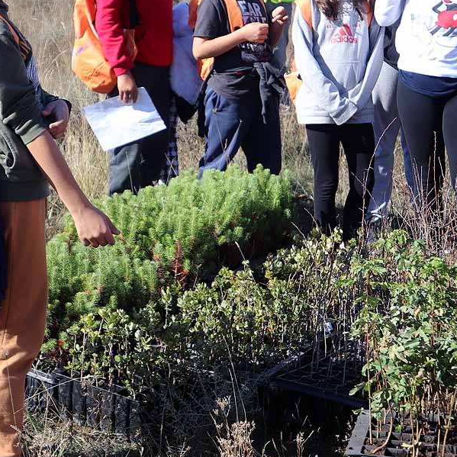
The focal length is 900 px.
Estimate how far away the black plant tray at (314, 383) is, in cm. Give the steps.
Edge pixels: (273, 379), (367, 403)
Physical size ≈ 39.8 cm
Apparent size = sqrt((367 - 273)^2 + (403 - 379)^2) = 97 px
Depth = focal length * physical size / apparent size = 900 * 39.8 / 97 = 369.3 cm
